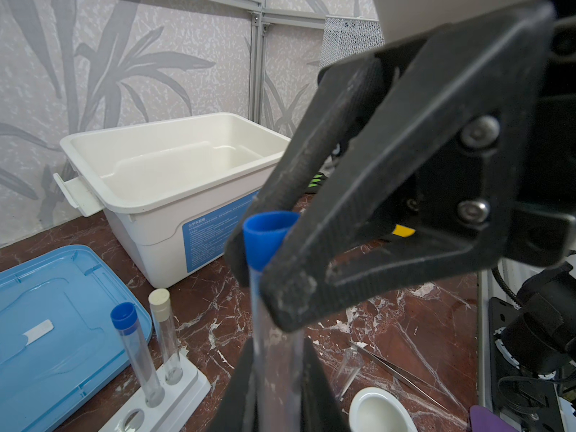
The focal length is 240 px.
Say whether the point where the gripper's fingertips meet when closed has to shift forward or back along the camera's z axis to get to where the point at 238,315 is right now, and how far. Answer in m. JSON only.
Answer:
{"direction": "forward", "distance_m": 0.273}

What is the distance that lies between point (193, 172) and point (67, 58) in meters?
0.272

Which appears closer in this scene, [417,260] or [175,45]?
[417,260]

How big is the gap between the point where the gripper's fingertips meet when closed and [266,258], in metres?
0.056

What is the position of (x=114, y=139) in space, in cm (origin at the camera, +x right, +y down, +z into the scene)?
(-29.7, -12.2, 40.5)

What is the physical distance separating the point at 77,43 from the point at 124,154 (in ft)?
0.643

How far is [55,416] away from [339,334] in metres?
0.341

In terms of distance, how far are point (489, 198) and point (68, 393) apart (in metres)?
0.401

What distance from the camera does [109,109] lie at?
491 mm

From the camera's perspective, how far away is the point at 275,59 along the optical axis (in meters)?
0.735

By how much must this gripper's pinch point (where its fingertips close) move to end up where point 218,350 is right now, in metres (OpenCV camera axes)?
(-0.090, 0.118, 0.228)

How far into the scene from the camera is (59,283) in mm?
356

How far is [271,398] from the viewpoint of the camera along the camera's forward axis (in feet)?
0.221

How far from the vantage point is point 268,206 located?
70 millimetres

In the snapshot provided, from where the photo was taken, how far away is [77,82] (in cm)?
43.2

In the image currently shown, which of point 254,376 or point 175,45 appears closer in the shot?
point 254,376

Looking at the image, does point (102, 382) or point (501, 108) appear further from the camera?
point (102, 382)

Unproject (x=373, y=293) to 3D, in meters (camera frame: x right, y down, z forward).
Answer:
(0.024, 0.020, 0.068)

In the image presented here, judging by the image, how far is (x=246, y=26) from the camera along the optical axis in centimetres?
69.2

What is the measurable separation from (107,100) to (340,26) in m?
0.519

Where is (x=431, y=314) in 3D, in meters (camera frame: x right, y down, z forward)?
(0.241, 0.157, 0.418)

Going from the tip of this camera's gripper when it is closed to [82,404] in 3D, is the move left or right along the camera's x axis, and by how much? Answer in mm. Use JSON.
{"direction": "left", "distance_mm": 219}

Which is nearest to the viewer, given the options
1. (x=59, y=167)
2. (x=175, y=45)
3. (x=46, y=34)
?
(x=46, y=34)

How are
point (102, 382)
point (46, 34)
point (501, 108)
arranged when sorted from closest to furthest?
point (501, 108) < point (102, 382) < point (46, 34)

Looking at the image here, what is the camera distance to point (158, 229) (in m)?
0.304

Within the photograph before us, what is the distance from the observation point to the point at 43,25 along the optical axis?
0.372 meters

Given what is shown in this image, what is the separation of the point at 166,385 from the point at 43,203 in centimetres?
44.7
